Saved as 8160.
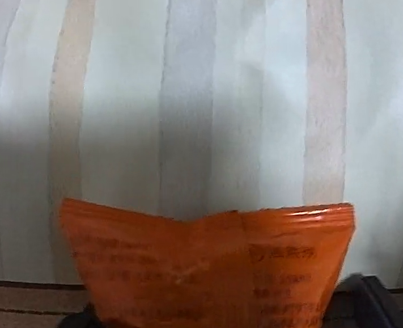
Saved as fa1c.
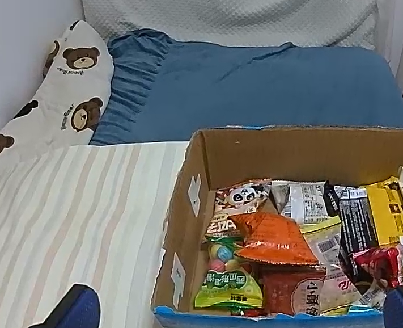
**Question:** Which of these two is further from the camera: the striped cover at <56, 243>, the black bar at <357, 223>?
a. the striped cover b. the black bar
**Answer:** a. the striped cover

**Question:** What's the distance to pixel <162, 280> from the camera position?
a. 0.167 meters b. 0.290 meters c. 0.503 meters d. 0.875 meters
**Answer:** b. 0.290 meters

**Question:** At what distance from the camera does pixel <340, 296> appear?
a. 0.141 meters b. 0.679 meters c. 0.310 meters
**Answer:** c. 0.310 meters

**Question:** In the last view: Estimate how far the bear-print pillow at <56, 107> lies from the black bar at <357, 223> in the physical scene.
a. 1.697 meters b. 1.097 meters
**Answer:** b. 1.097 meters

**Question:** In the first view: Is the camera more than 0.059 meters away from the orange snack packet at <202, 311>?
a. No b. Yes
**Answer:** b. Yes

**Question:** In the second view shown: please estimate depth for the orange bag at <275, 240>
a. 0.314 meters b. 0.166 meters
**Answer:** a. 0.314 meters

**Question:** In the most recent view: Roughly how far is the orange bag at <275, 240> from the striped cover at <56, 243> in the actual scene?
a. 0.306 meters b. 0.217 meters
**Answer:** a. 0.306 meters

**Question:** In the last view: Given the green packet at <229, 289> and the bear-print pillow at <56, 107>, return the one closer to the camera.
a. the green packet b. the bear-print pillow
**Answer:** a. the green packet

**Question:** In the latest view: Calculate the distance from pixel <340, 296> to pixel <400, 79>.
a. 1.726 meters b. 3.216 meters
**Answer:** a. 1.726 meters

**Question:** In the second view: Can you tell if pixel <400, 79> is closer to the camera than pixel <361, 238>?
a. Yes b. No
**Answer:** b. No

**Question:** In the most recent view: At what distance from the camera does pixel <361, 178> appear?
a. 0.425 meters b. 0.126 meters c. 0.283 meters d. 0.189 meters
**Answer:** a. 0.425 meters

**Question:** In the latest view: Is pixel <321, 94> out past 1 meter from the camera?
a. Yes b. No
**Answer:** a. Yes

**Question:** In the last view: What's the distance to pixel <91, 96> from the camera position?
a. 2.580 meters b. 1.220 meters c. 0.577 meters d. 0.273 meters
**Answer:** b. 1.220 meters

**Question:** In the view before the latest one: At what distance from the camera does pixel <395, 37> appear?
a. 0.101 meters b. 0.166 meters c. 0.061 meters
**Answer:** a. 0.101 meters

